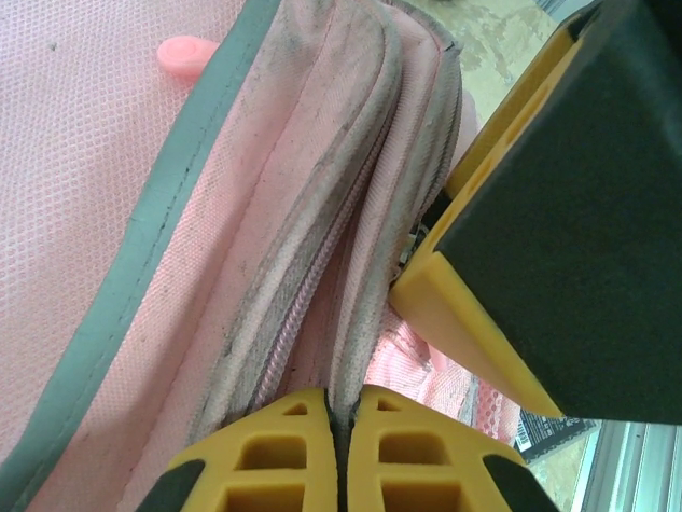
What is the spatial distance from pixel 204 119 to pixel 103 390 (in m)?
0.075

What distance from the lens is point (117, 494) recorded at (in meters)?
0.100

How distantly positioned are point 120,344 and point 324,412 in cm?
5.6

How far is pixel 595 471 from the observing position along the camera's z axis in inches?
11.41

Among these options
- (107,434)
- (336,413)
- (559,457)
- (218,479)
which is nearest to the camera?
(218,479)

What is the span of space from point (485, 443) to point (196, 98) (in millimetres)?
111

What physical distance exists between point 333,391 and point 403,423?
0.053 ft

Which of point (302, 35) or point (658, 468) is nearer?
point (302, 35)

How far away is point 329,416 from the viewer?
3.03 inches

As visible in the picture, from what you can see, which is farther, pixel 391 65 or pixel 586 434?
pixel 586 434

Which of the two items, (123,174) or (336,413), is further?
(123,174)

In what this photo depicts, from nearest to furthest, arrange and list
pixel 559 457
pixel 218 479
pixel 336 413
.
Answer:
pixel 218 479 < pixel 336 413 < pixel 559 457

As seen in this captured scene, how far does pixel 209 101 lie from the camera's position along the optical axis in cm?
11.8

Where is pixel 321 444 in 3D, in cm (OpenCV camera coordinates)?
(-0.3, 3.0, 6.7)

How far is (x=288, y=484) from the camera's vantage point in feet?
0.189

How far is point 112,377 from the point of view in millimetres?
100

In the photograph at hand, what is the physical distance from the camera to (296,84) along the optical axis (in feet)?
0.391

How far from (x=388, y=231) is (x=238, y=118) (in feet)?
0.185

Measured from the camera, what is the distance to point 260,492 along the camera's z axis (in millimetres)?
58

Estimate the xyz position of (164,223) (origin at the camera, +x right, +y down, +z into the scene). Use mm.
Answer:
(-46, -8, 109)

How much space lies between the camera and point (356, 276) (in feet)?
0.300

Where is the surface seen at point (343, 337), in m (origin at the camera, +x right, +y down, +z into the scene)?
(0.000, 0.017, 0.087)

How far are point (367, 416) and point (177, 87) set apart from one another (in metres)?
0.107
